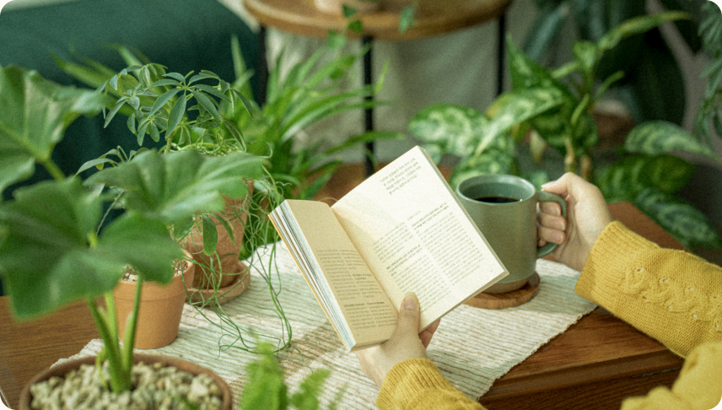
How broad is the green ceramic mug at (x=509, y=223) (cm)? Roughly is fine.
I'd put it at 10 centimeters.
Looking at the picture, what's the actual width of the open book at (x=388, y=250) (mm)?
About 197 millimeters.
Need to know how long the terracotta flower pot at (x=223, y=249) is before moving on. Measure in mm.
Around 128 millimeters, longest side.
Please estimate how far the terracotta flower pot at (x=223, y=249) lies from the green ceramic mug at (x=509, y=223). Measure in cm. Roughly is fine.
Looks like 32 centimeters.
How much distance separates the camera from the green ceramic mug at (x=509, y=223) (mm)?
Roughly 977 millimeters from the viewpoint.
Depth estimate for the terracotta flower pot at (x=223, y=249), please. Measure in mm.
It's 1011 millimeters away.
